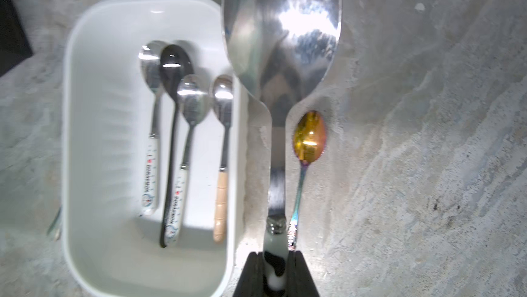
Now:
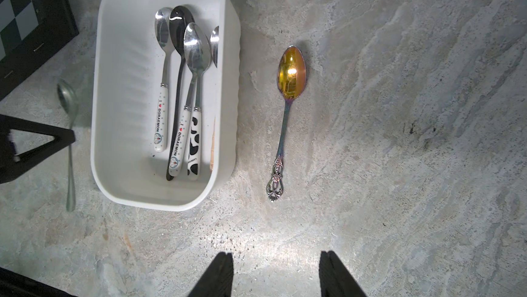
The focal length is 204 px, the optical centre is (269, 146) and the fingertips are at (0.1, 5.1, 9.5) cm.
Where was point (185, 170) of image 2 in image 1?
[184, 239]
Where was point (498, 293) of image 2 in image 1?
out of view
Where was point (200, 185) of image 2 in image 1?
[201, 255]
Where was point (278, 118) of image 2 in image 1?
[292, 182]
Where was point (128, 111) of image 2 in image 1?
[108, 168]
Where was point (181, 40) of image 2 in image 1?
[176, 86]
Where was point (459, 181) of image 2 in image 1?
[480, 261]
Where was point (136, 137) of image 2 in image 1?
[119, 197]
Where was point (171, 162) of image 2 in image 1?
[167, 231]
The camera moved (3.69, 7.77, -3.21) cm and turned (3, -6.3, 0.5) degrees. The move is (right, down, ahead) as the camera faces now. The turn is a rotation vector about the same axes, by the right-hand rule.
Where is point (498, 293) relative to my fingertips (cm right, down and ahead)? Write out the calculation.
Match in image 1: out of view, so can't triangulate
Depth by eye ≈ 18.7 cm
Right of the camera ≈ 21.1 cm
Down from the camera ≈ 12.6 cm
From the fingertips = (right, down, depth) − fingertips = (21.1, 12.6, 18.7) − (0.1, 5.1, 9.5) = (21.0, 7.5, 9.2) cm
Between the fingers? no
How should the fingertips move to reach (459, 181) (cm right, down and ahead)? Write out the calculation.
Match in image 1: (480, 261)
Lens distortion: small
Corrected for the turn = (480, 261) rotated by (-3, 6.3, -0.5) degrees = (543, 291)
Shift in y = 291 − 181 = 110 px
Pixels from centre = 291 − 146 = 145 px
Depth = (focal length × move down − pixels from centre × move ahead) ÷ shift = (204 × 7.77 − 145 × (-3.21)) ÷ 110 = (1585.08 − (-465.45)) ÷ 110 = 2050.53 ÷ 110 = 18.6 cm
Right of the camera ≈ 17.3 cm
Down from the camera ≈ 3.0 cm
From the fingertips = (right, down, depth) − fingertips = (17.3, 3.0, 18.6) − (0.1, 5.1, 9.5) = (17.2, -2.1, 9.1) cm
Between the fingers? no
